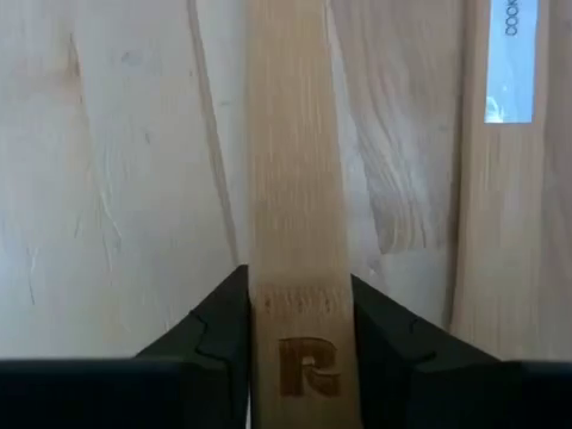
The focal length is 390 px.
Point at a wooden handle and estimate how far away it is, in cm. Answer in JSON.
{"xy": [293, 179], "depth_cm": 9.0}
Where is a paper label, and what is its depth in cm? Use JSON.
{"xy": [508, 60], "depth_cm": 11.5}
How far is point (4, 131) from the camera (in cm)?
13.3
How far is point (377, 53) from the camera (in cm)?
12.2
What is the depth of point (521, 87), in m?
0.11
